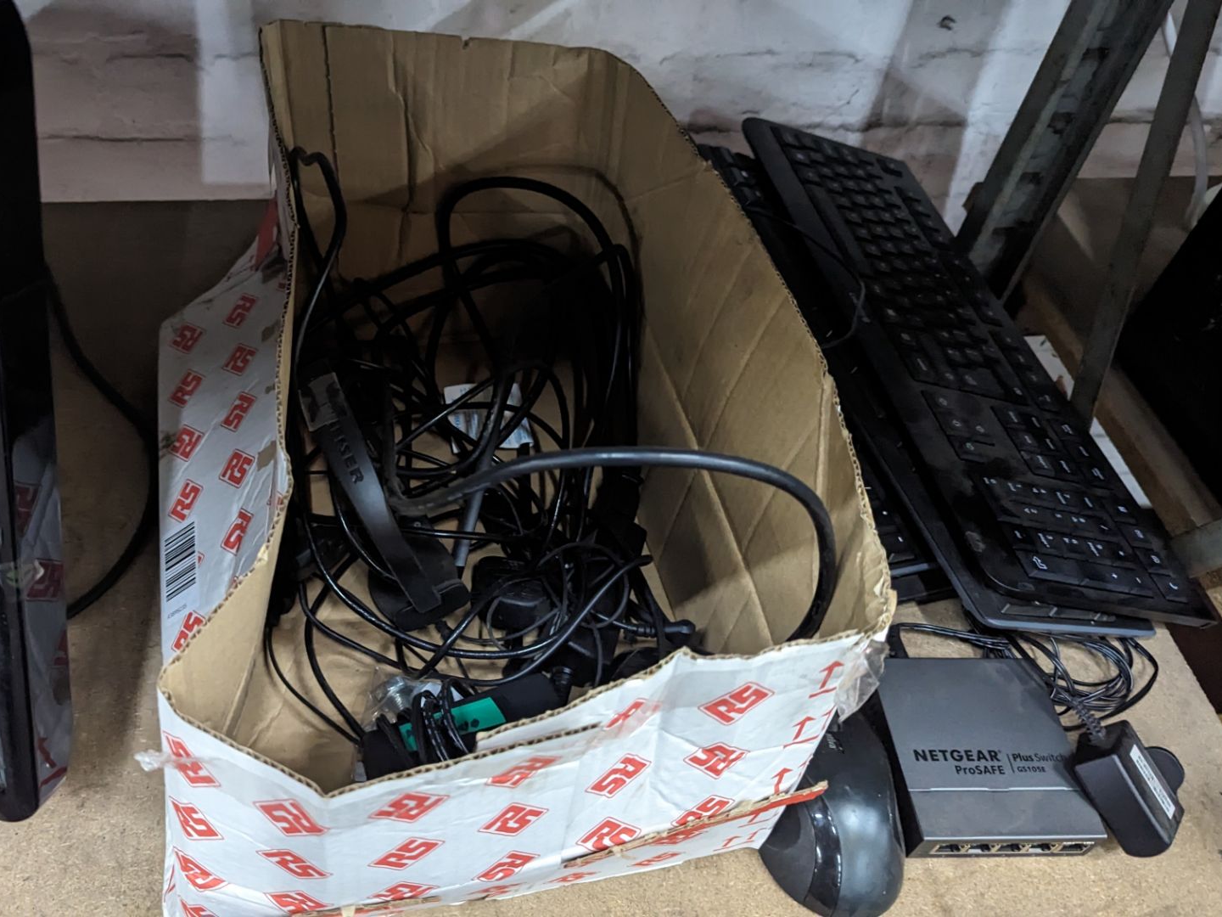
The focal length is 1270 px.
* **object width the black power plug (centimetres):** 4.7
* **the black keyboard seen at (963, 403) vs the black power plug farther:** black keyboard
